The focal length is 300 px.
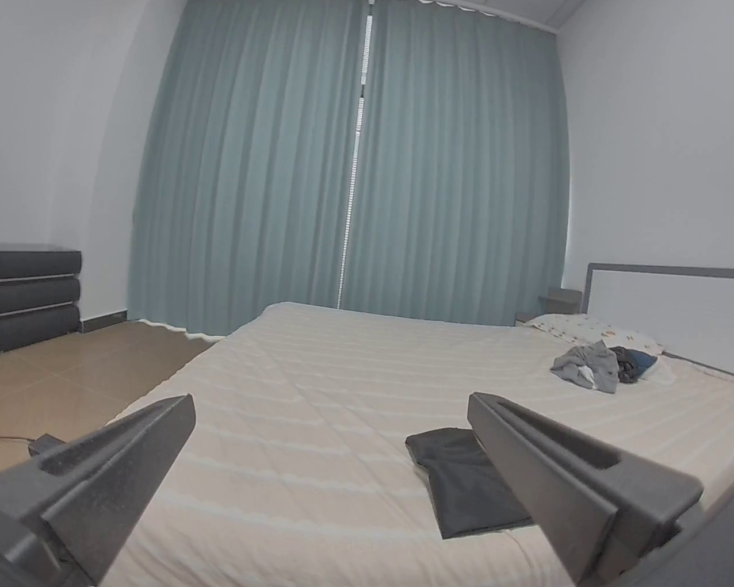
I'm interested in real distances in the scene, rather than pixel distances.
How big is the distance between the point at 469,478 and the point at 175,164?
2424 millimetres

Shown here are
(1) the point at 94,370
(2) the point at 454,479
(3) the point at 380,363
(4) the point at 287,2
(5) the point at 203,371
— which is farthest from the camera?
(4) the point at 287,2

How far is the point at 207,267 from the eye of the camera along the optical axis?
1.927 m

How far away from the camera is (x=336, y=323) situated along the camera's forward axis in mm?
1389

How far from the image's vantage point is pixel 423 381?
0.813 m

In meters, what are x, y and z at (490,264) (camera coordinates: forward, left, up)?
(2.075, -0.882, 0.189)

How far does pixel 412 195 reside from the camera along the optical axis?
6.441 ft

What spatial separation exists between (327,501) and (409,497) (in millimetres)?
112

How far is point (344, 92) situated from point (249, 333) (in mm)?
1796

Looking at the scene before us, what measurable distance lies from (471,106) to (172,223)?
2.383 m

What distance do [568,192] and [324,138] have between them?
6.303 ft

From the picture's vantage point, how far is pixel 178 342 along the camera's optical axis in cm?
179.2

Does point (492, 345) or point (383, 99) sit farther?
point (383, 99)

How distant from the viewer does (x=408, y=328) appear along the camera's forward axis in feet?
4.865

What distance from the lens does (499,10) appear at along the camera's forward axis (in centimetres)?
175.6

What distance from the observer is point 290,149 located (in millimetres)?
1858

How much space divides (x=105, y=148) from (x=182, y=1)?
5.281ft

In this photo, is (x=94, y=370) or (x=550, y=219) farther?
(x=550, y=219)

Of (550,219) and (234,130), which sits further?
(550,219)

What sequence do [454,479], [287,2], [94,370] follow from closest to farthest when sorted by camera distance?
[454,479]
[94,370]
[287,2]

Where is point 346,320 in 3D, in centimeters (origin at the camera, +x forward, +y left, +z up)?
(147.8, 10.3, -13.5)

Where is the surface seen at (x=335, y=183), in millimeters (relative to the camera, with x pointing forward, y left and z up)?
(1917, 208, 737)

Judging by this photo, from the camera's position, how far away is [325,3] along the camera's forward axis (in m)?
1.707
